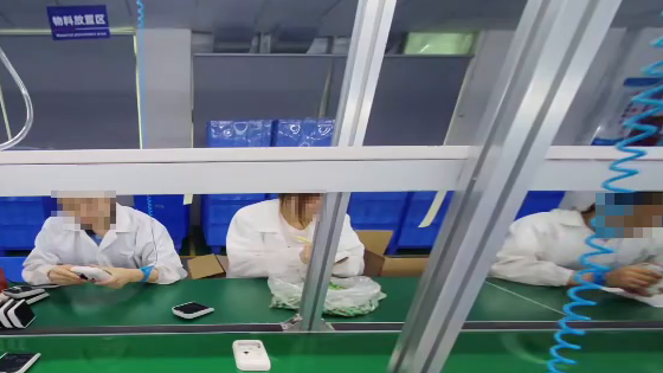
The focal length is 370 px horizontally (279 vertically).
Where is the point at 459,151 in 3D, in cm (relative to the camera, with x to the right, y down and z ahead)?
(11.2, -3.7, 45.7)

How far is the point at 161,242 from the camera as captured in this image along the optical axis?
3.428 feet

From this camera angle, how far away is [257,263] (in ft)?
3.87

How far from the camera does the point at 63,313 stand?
2.615 ft

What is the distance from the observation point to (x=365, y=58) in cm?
71.4

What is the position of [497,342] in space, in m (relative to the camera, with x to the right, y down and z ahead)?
(0.670, 0.832, 1.683)

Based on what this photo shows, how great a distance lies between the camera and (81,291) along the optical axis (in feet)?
3.03

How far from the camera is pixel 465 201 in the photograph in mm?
441

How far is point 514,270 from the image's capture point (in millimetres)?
1469

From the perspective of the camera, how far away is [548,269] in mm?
1465

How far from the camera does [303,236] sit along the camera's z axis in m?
1.19
